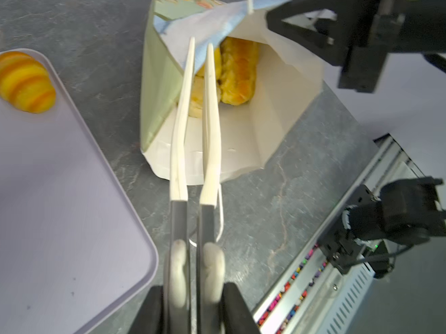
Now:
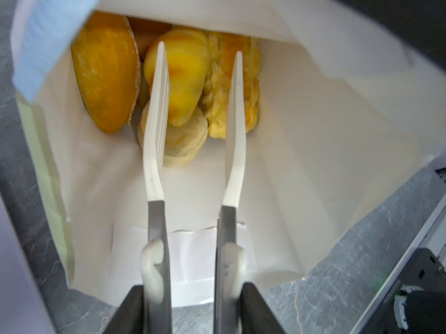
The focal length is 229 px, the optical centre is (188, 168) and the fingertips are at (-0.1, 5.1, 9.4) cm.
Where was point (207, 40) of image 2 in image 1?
[225, 39]
